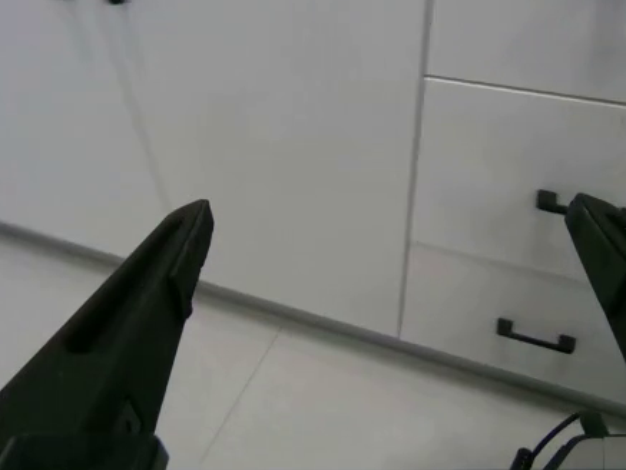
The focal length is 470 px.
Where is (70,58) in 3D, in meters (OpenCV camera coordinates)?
(-0.288, -0.212, 0.593)

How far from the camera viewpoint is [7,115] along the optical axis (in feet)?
2.312

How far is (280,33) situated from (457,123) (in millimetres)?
196

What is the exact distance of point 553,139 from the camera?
0.424 metres

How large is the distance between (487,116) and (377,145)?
0.119 metres

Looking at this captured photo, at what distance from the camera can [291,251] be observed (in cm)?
65.1

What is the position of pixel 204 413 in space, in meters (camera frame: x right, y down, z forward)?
(-0.167, 0.277, 0.742)

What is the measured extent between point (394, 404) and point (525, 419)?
0.198 metres

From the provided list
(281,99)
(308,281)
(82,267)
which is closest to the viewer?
(281,99)

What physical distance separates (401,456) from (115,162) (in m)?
0.582

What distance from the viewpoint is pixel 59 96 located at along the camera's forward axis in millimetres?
641

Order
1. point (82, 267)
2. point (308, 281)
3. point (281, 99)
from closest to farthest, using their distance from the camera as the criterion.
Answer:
point (281, 99)
point (308, 281)
point (82, 267)

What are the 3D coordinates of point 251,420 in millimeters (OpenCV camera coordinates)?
(-92, 285, 726)

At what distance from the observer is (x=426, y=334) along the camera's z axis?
0.658 m

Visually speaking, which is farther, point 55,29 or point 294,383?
point 294,383

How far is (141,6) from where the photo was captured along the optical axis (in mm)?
512

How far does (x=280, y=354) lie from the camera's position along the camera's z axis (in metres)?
0.788

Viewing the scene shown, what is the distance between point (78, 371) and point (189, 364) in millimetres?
763

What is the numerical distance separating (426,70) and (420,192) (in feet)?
0.445

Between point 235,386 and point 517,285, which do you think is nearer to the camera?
point 517,285

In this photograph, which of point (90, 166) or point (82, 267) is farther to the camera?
point (82, 267)

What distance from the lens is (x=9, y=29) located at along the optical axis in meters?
0.604

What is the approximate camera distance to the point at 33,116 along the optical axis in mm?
685
